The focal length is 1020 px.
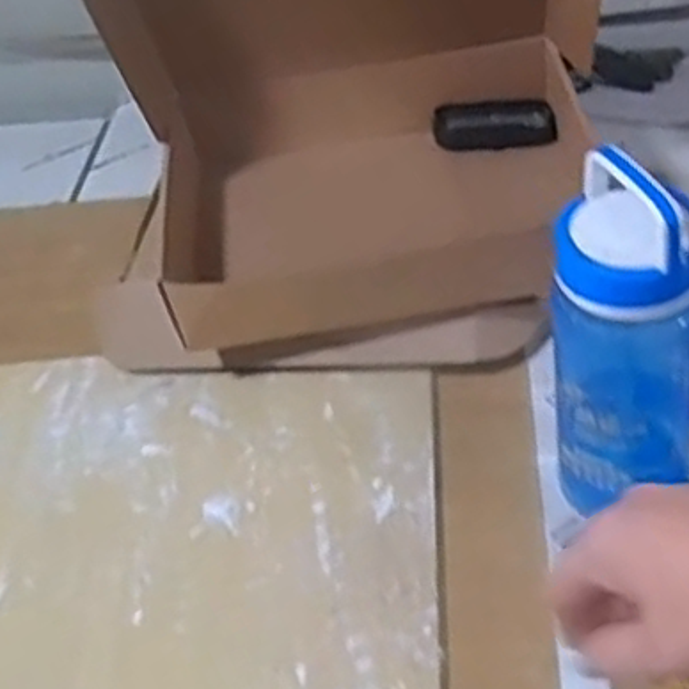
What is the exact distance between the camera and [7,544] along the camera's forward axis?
0.83 m

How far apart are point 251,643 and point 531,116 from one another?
0.56 meters

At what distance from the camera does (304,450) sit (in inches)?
33.46

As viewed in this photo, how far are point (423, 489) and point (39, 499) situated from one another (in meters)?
0.32

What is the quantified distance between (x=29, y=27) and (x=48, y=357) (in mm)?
444

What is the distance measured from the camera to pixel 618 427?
2.244 feet

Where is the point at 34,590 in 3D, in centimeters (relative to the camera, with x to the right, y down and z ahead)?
(-23.0, 18.5, 79.9)

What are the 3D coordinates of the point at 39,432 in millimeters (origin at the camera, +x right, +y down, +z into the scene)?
(-260, 76, 920)

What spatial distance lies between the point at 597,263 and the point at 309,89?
0.45m

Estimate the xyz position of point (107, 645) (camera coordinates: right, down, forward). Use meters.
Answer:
(-0.167, 0.216, 0.754)

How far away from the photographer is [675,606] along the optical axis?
0.34 metres

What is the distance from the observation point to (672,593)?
1.107ft

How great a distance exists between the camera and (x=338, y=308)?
818 mm

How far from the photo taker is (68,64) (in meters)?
1.25

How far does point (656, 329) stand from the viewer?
0.64 metres

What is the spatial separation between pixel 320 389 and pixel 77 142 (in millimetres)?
568

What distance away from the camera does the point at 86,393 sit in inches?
37.06
